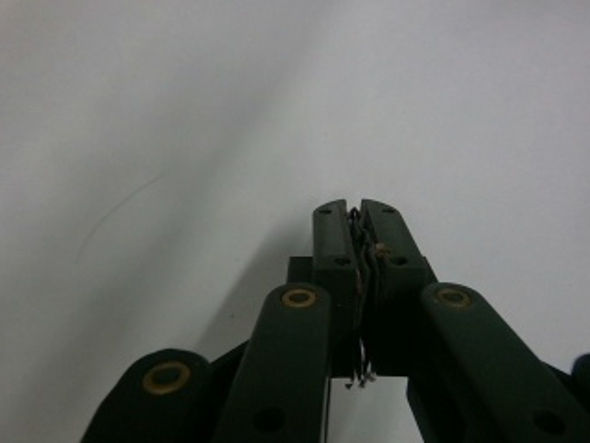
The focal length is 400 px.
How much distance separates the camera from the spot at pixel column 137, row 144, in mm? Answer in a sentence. The camera is separated from the spot at pixel column 137, row 144 by 125 mm.
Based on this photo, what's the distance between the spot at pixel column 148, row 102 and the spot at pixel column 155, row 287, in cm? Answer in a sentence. The distance from the spot at pixel column 148, row 102 to the spot at pixel column 155, row 287 is 6 cm.
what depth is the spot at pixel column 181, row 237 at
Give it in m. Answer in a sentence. From the lens, the spot at pixel column 181, row 237 is about 0.12 m away.
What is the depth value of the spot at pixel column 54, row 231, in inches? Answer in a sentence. In this image, the depth of the spot at pixel column 54, row 231 is roughly 5 in.
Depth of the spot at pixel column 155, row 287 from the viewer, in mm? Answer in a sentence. The z-distance from the camera to the spot at pixel column 155, row 287 is 112 mm.
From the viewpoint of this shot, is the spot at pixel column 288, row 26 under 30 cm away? Yep.
